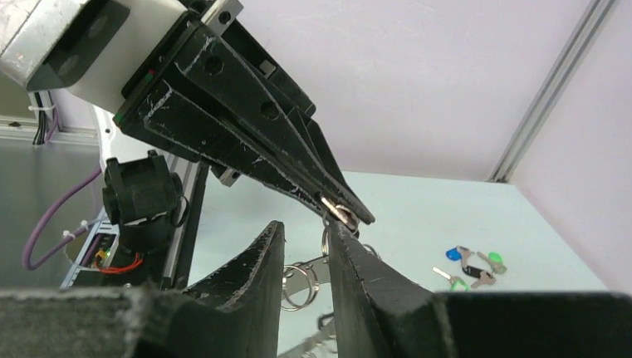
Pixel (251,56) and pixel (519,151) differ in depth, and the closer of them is pixel (251,56).
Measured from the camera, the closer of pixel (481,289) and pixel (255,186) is pixel (481,289).
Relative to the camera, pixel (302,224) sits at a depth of 0.616 meters.
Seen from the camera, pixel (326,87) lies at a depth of 0.736 meters.
